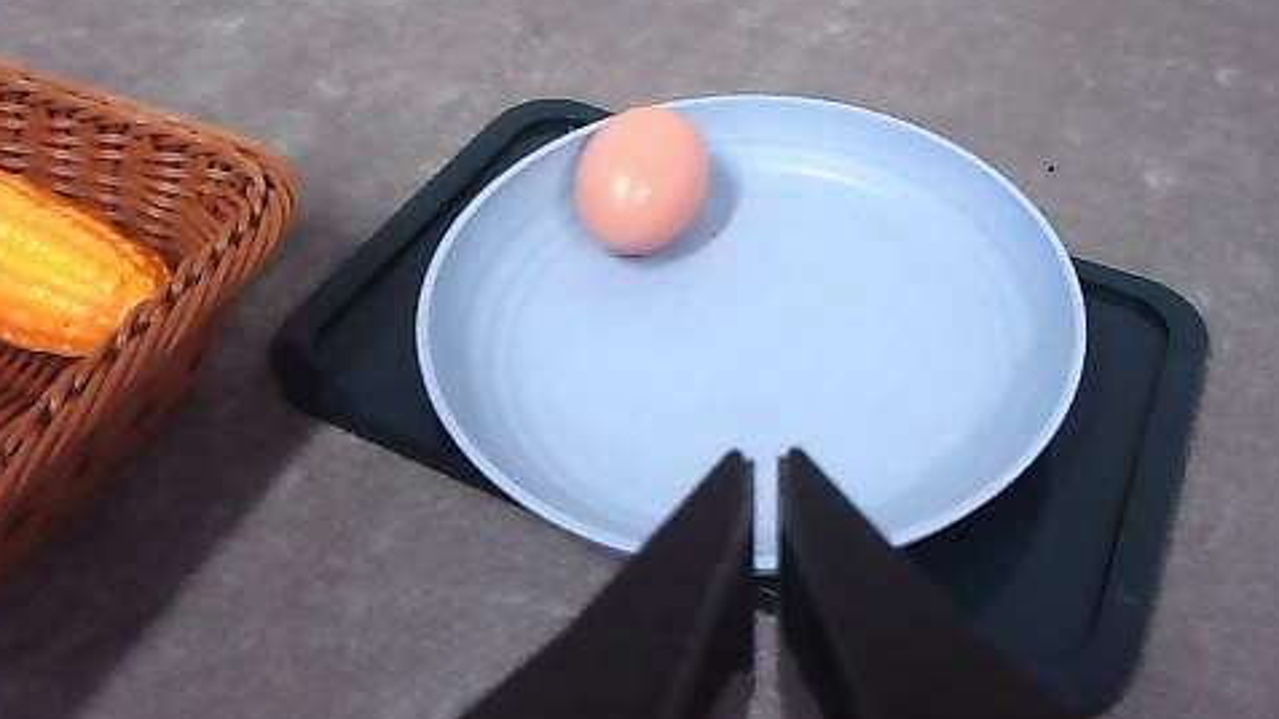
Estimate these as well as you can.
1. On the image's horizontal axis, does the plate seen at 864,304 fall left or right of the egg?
right
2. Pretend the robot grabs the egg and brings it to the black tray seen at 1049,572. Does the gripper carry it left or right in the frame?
right
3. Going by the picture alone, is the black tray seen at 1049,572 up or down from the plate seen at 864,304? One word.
down
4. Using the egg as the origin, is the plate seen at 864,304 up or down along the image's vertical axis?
down
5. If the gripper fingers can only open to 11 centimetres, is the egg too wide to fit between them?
no
